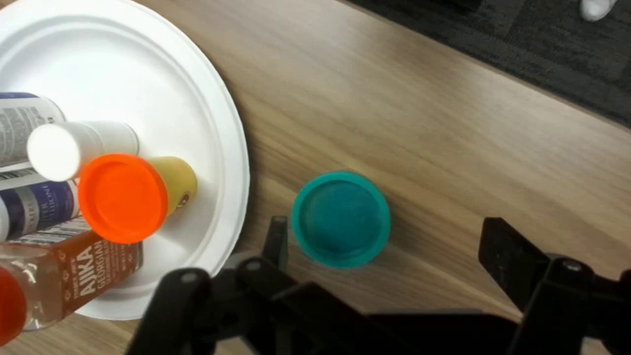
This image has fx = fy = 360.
**Compute the norm of the vector from the spot at [95, 269] to the spot at [446, 54]. I need it in centimeters. Reply in plain English.**
I'd say 24.7 centimeters.

**Compute the norm of the vector from the spot at [353, 295] to the spot at [134, 196]. I need it in centimeters. Reply in plain English.**
I'd say 15.3 centimeters.

**Compute the norm of the vector from the spot at [278, 70] to the spot at [329, 139]. I need it in centimeters. Reply in plain English.**
I'd say 5.4 centimeters.

**Is the spot at [134, 196] at a shallower depth than the spot at [353, 295]?**
Yes

